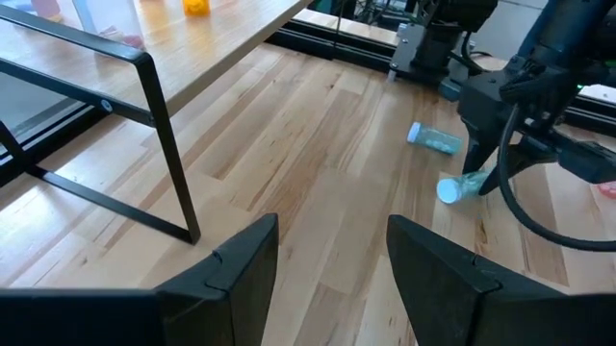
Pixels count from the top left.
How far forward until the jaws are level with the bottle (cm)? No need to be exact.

Approx. 22 centimetres

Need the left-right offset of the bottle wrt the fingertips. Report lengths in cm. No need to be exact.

15 centimetres to the right

